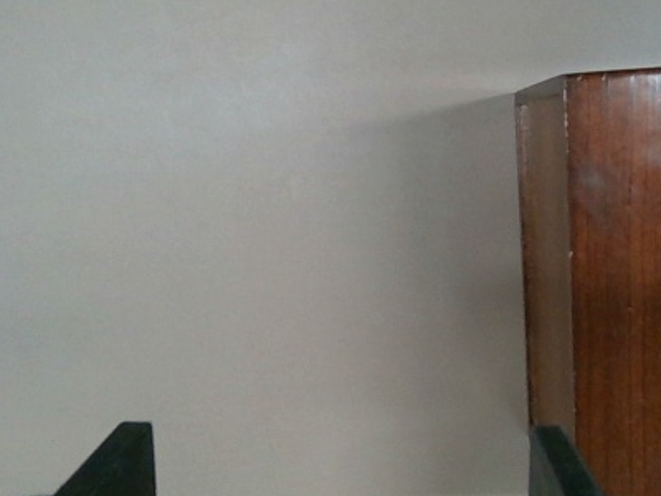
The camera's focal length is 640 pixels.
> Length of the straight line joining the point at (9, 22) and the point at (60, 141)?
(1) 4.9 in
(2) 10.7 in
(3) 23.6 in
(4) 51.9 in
(1)
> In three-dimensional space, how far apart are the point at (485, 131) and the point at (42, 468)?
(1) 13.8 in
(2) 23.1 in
(2)
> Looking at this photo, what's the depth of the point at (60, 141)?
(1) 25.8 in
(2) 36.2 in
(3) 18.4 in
(1)
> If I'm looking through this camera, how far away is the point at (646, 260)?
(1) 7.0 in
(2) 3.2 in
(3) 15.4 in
(3)
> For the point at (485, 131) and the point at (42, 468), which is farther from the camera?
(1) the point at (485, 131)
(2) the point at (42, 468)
(2)
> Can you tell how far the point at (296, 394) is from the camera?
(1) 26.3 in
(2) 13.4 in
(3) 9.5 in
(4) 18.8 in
(1)
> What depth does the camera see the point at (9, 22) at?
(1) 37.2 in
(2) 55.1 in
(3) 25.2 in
(3)
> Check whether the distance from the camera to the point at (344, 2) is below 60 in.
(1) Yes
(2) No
(1)
